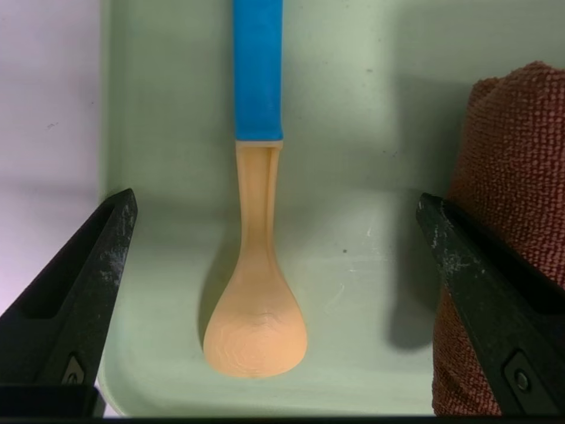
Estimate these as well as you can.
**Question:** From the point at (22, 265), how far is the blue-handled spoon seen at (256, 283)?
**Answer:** Somewhere around 9.0 cm.

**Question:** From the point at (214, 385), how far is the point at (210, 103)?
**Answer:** Somewhere around 11.8 cm.

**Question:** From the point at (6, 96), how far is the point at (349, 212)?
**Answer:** Somewhere around 12.5 cm.

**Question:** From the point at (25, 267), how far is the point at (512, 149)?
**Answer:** Somewhere around 16.3 cm.

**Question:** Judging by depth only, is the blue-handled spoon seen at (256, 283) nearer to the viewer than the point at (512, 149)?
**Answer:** Nope

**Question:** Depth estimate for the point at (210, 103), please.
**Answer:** The depth is 12.5 cm.

